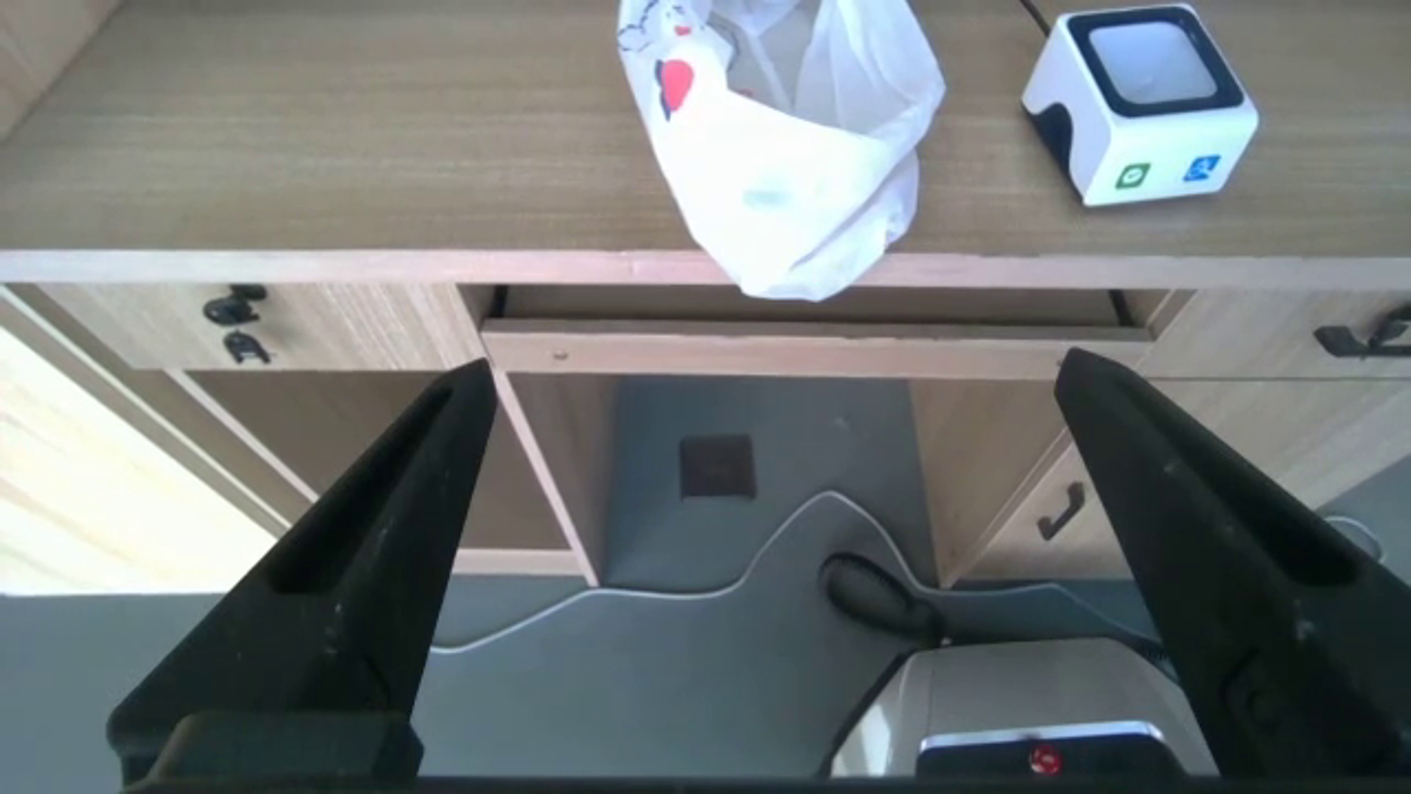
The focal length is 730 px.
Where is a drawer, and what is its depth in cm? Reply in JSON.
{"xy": [331, 327], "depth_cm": 52.5}
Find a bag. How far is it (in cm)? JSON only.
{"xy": [785, 87], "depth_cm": 52.0}
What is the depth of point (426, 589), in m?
0.103
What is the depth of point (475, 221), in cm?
45.5
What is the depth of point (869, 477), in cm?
113.3
